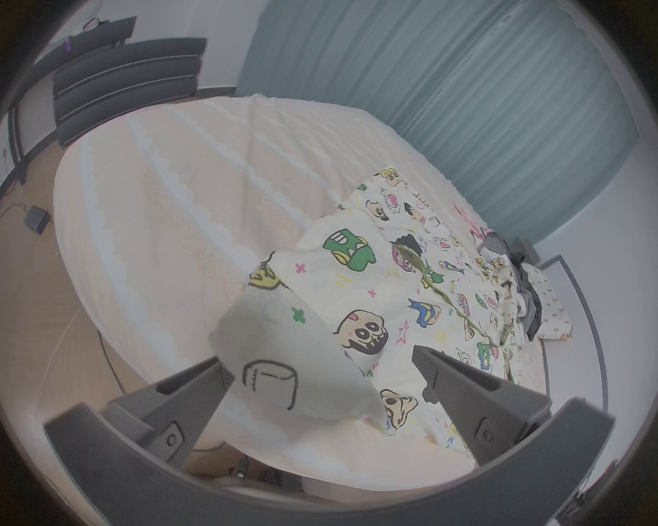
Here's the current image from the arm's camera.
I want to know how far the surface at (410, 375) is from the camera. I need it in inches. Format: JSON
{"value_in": 5.2}
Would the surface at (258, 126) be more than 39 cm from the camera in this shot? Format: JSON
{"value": false}
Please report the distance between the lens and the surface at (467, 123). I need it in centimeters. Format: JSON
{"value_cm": 88.1}
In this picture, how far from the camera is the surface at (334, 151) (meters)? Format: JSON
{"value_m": 0.309}
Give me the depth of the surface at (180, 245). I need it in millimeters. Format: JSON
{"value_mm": 102}
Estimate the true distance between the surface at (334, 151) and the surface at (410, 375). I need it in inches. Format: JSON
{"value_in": 14.5}
